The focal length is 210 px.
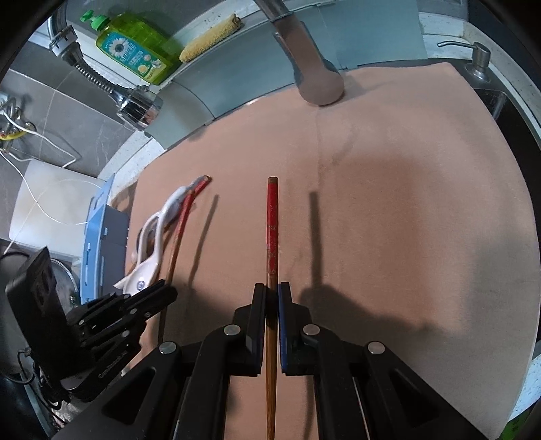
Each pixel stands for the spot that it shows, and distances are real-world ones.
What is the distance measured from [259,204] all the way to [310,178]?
0.163 feet

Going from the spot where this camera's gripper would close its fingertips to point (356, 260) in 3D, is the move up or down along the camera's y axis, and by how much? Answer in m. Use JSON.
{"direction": "up", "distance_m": 0.019}

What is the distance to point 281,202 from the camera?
0.559 ft

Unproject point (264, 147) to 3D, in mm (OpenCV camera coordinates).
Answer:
(-7, -86, 193)

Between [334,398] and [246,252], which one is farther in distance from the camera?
[246,252]

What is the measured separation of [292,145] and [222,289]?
145mm

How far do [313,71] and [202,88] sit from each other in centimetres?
19.8

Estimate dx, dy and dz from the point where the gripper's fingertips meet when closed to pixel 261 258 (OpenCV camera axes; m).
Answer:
(-0.009, -0.018, 0.038)

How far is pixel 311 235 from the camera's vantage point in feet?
0.499

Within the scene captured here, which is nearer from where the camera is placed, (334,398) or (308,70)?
(334,398)

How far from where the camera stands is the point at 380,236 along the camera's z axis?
0.128 metres

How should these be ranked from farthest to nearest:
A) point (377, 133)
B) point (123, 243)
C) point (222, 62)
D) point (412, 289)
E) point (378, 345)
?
point (123, 243) > point (222, 62) > point (377, 133) > point (412, 289) > point (378, 345)

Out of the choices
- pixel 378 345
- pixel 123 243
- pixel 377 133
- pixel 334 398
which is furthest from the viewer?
pixel 123 243

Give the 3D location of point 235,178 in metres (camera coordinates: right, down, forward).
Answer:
(-0.036, -0.056, 0.202)

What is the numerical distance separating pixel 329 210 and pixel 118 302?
21.4cm

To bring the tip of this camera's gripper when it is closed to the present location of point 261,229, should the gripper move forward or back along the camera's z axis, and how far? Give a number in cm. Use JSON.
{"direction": "forward", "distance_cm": 4.4}

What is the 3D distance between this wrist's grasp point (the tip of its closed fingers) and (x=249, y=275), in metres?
0.045

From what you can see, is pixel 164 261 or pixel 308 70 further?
pixel 164 261

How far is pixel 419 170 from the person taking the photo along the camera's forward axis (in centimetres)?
12.0

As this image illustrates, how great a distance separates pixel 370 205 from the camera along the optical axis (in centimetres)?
13.5

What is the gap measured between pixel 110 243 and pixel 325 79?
40.2cm

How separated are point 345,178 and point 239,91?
8.97 inches

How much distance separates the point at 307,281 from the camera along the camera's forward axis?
0.146 m

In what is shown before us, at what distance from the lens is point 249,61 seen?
0.206 m

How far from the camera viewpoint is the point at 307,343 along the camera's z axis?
0.243 ft

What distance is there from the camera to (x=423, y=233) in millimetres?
112

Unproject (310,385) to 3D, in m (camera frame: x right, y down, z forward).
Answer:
(0.029, 0.112, 0.124)
